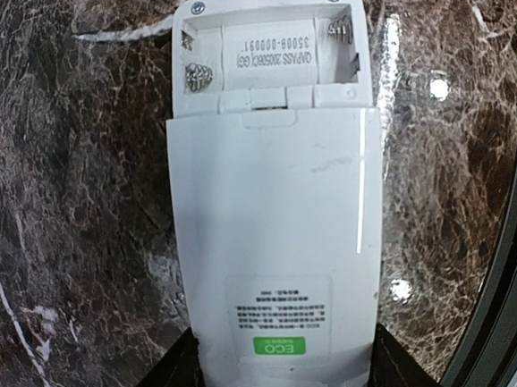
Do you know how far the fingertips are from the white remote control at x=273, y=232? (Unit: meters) Around 0.044 meters to the white remote control at x=273, y=232.
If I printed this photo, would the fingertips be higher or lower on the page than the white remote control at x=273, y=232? The fingertips are lower in the photo.
